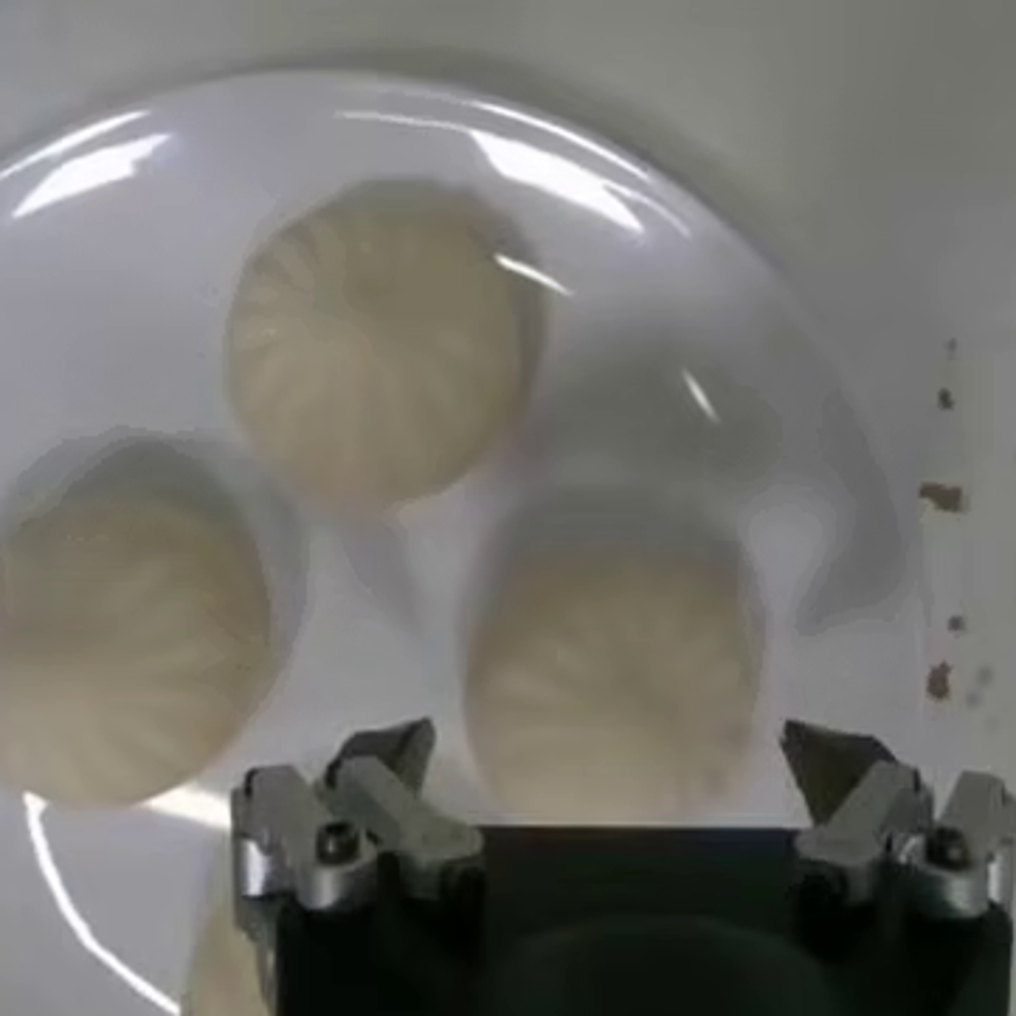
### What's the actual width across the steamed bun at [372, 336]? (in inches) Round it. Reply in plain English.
The true width of the steamed bun at [372, 336] is 3 in.

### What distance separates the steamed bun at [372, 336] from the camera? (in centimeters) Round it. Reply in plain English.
In this image, the depth of the steamed bun at [372, 336] is roughly 24 cm.

